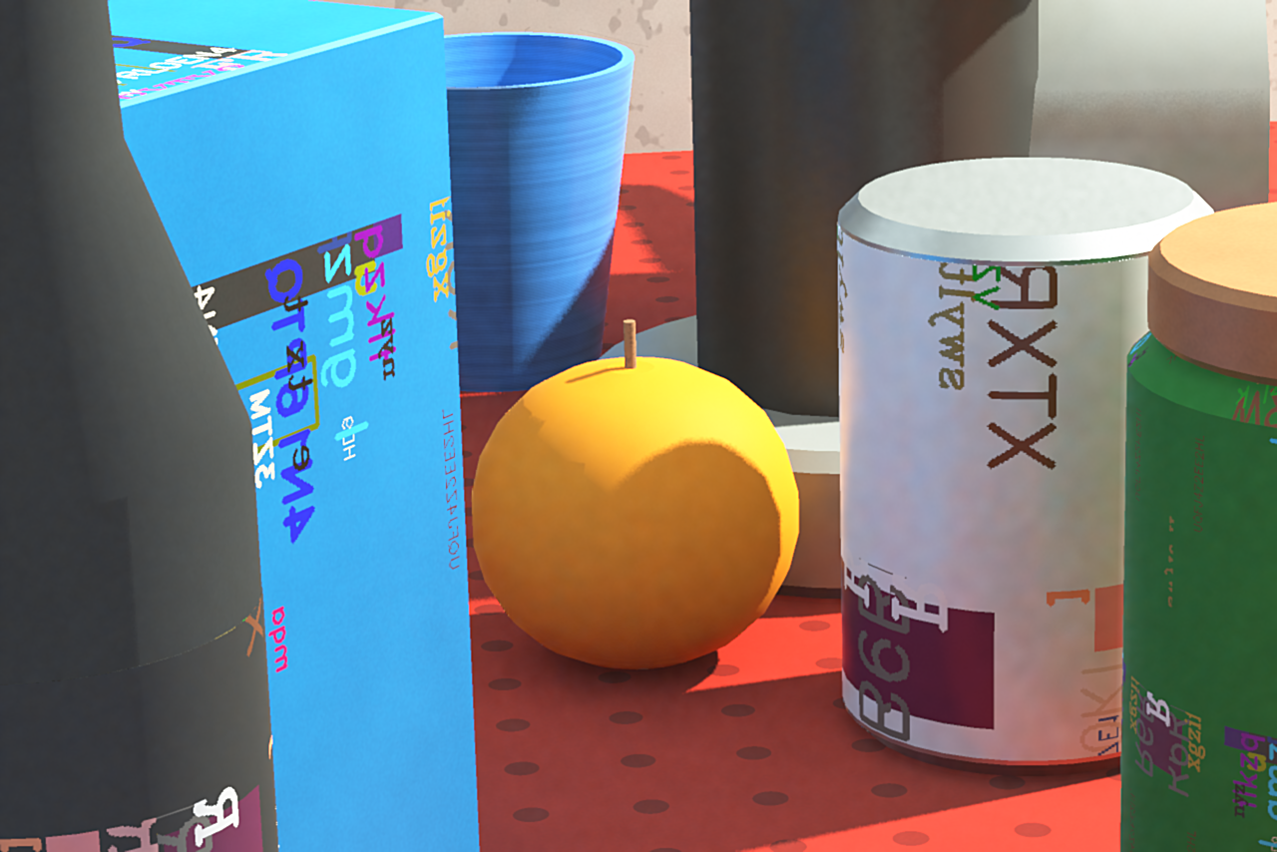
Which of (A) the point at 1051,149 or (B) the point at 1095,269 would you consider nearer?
(B) the point at 1095,269

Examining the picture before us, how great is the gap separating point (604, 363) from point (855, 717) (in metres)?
0.10

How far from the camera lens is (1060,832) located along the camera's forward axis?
674 millimetres

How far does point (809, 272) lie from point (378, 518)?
222mm

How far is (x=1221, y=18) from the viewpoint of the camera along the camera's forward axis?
82.3cm

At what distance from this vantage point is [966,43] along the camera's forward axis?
79.5cm

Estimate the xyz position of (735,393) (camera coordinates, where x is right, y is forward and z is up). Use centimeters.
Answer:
(2.1, 75.2, 0.7)

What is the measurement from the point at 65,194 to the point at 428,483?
185 millimetres

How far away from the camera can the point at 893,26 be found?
788mm

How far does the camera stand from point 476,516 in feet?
2.46

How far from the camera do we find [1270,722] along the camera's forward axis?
58.1cm

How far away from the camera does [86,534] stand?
44.0 centimetres

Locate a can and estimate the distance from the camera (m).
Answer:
(991, 454), 0.678 m

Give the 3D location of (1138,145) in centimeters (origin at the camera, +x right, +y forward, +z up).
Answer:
(11.6, 82.0, 6.5)

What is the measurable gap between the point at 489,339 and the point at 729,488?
0.24 m

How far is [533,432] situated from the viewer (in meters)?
0.74

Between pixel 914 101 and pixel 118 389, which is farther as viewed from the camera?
pixel 914 101

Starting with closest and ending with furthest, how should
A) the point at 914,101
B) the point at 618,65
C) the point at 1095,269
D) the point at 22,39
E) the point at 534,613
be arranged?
the point at 22,39, the point at 1095,269, the point at 534,613, the point at 914,101, the point at 618,65
